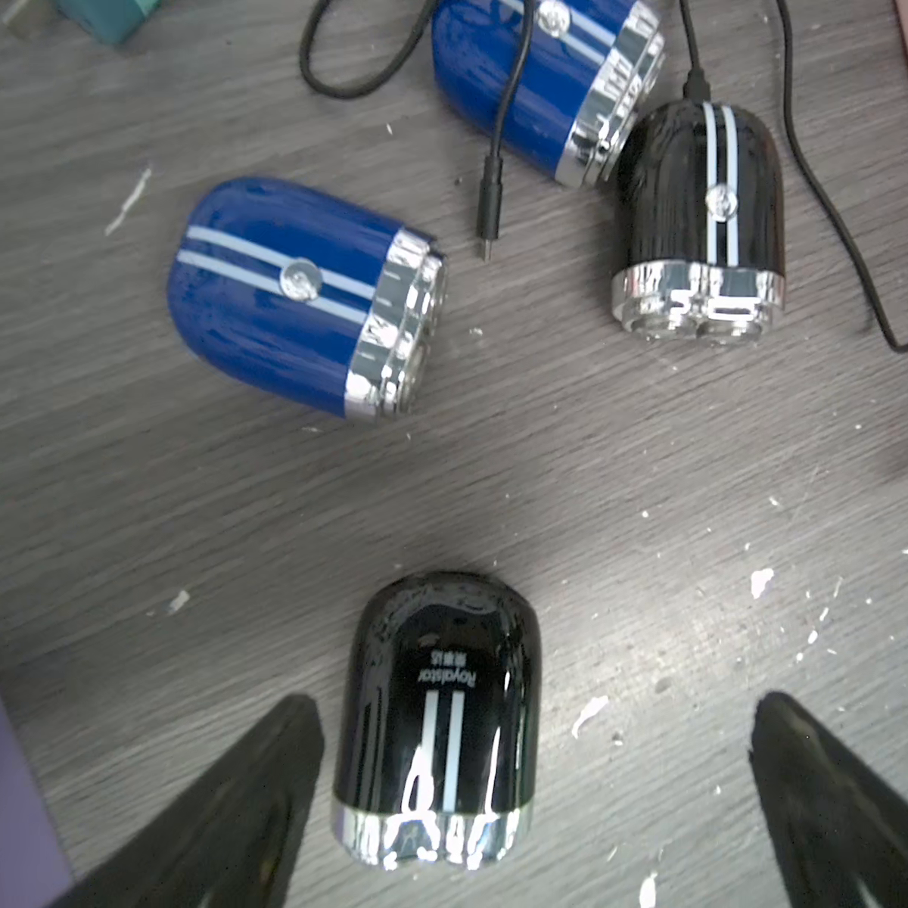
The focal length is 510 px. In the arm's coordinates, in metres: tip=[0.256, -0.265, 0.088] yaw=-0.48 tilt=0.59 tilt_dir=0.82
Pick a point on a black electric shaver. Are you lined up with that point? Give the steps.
Black electric shaver: at (440, 726)
Where the gripper would land: (499, 653)
Offset right in the image ≈ -0.015 m
Offset up in the image ≈ -0.016 m
Image right, in the arm's axes = (cos(yaw), sin(yaw)) = (cos(-0.48), sin(-0.48)) = (0.887, -0.462)
Image up, in the arm's axes = (-sin(yaw), cos(yaw)) = (0.462, 0.887)
Move = offset right * image right + offset up * image up = -0.015 * (0.887, -0.462) + (-0.016) * (0.462, 0.887) = (-0.021, -0.007) m
New position = tip + move = (0.256, -0.265) + (-0.021, -0.007) = (0.235, -0.272) m
Distance to move = sqrt((-0.021)^2 + (-0.007)^2) = 0.022 m
Lined up (within 0.02 m)? 0.022 >= 0.02, so no
